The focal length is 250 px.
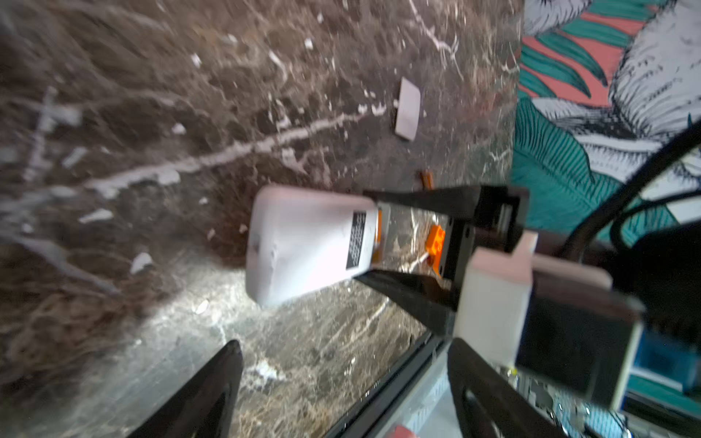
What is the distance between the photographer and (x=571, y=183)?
58.2 cm

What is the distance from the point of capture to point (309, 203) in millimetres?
125

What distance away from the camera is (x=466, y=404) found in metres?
0.083

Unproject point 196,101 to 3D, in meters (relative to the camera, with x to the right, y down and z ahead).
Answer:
(-0.068, -0.048, 0.115)

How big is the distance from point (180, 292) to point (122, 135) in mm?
68

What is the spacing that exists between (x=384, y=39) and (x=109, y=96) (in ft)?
0.642

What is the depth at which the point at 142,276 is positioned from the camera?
10.6cm

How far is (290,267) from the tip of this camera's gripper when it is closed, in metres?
0.043

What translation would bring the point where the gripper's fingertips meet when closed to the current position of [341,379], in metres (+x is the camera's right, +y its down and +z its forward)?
(0.000, 0.084, 0.116)

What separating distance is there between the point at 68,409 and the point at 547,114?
0.837 metres

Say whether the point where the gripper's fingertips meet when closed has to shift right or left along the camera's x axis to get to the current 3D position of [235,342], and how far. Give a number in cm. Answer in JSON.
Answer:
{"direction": "left", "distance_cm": 3.9}

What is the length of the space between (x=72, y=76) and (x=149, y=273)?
74mm

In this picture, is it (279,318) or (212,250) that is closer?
(212,250)

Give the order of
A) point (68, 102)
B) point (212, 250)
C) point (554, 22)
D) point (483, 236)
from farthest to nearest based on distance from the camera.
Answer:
1. point (554, 22)
2. point (483, 236)
3. point (212, 250)
4. point (68, 102)

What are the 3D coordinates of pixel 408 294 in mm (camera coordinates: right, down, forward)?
(46, 54, 171)

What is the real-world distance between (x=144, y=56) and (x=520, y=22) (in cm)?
74.2

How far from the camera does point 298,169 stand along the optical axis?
0.520 feet

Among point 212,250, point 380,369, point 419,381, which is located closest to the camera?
point 212,250

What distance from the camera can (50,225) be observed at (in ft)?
0.283

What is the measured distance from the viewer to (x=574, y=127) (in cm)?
56.8

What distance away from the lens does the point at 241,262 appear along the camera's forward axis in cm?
13.7

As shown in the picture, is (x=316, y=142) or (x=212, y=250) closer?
(x=212, y=250)

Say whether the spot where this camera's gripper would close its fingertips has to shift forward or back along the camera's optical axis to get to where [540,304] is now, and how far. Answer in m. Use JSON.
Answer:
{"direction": "back", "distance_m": 0.017}

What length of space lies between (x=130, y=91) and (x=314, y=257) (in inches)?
4.06

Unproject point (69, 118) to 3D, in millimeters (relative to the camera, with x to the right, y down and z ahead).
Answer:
(-97, -31, 87)

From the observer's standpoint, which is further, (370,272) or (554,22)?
(554,22)

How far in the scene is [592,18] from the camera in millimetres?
530
